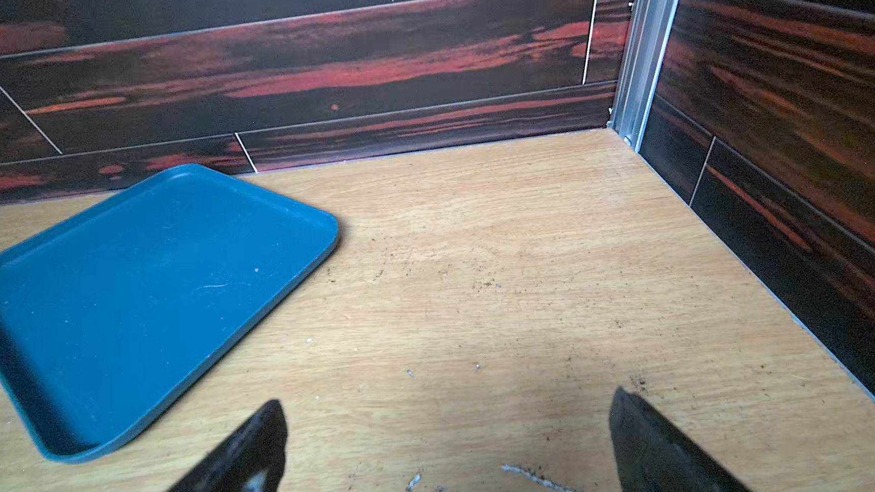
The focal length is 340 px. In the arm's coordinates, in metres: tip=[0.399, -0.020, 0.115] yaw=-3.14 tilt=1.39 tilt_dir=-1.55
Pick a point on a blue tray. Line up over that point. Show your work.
Blue tray: pixel (106, 311)
Spot straight below the gripper: below the picture
Gap right in the picture: about -0.295 m
Gap up in the picture: about 0.134 m
Picture right, in the arm's axes = (cos(yaw), sin(yaw)) = (cos(-3.14), sin(-3.14)) = (-1.000, -0.002)
Picture up, in the arm's axes = (-sin(yaw), cos(yaw)) = (0.002, -1.000)
Move = gap right * picture right + gap up * picture up = -0.295 * (-1.000, -0.002) + 0.134 * (0.002, -1.000) = (0.295, -0.133) m
Goal = tip + move = (0.399, -0.020) + (0.295, -0.133) = (0.694, -0.153) m
Distance to move = sqrt(0.295^2 + (-0.133)^2) = 0.324 m
Lined up before the move (within 0.02 m)? 0.324 >= 0.02, so no
